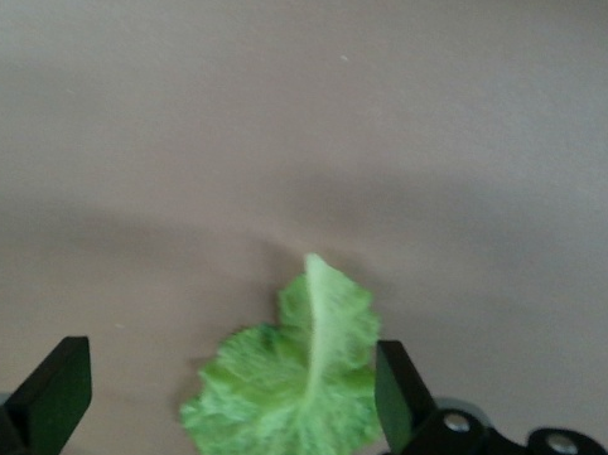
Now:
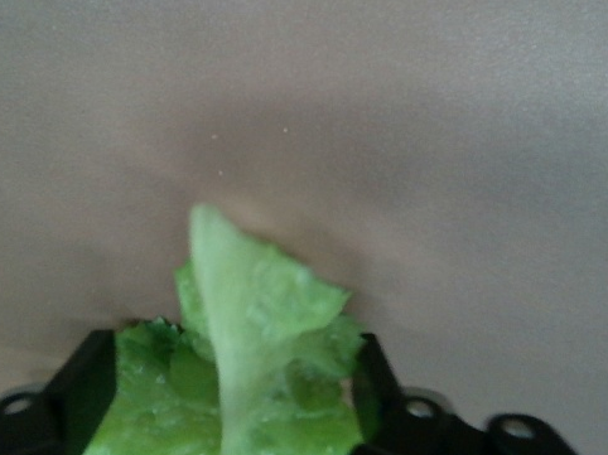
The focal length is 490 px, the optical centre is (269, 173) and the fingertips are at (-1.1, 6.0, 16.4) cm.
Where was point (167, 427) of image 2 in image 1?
[270, 385]
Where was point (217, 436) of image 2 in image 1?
[303, 384]
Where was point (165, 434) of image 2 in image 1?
[270, 388]
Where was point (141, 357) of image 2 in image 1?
[253, 346]
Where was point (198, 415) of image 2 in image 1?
[288, 376]
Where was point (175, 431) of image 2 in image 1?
[276, 386]
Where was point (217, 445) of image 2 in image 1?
[302, 389]
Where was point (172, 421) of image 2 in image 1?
[273, 382]
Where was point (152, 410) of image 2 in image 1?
[261, 376]
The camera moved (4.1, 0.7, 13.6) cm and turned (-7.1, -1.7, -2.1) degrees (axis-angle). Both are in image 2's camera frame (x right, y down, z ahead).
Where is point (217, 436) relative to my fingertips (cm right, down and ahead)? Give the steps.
Same point in image 1: (303, 384)
Lens distortion: small
Without the rotation = (303, 384) rotated by (7.1, 1.7, 2.1) degrees = (309, 317)
Parallax in y = 317 - 436 = -119 px
Pixels from centre = 317 - 173 = 144 px
Depth = (focal length * move down - pixels from centre * move ahead) / parallax = (490 * 0.7 - 144 * 13.6) / (-119) = (343 - 1958.4) / (-119) = -1615.4 / (-119) = 13.6 cm
Right of the camera = (x - centre x) * depth / focal length = (217 - 269) * 13.6 / 490 = -1.4 cm
Down from the camera = (y - centre y) * depth / focal length = (436 - 173) * 13.6 / 490 = 7.3 cm
Offset = (right, down, depth) - fingertips = (-1.4, 7.3, 13.6) - (-1.1, 6.0, 16.4) = (-0.3, 1.3, -2.8) cm
Between the fingers? maybe
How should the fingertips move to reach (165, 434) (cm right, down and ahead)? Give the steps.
Same point in image 1: (270, 388)
Lens distortion: small
Without the rotation = (270, 388) rotated by (7.1, 1.7, 2.1) degrees = (278, 319)
Parallax in y = 319 - 434 = -115 px
Pixels from centre = 319 - 173 = 146 px
Depth = (focal length * move down - pixels from centre * move ahead) / parallax = (490 * 0.7 - 146 * 13.6) / (-115) = (343 - 1985.6) / (-115) = -1642.6 / (-115) = 14.3 cm
Right of the camera = (x - centre x) * depth / focal length = (165 - 269) * 14.3 / 490 = -3.0 cm
Down from the camera = (y - centre y) * depth / focal length = (434 - 173) * 14.3 / 490 = 7.6 cm
Offset = (right, down, depth) - fingertips = (-3.0, 7.6, 14.3) - (-1.1, 6.0, 16.4) = (-1.9, 1.6, -2.1) cm
Between the fingers? maybe
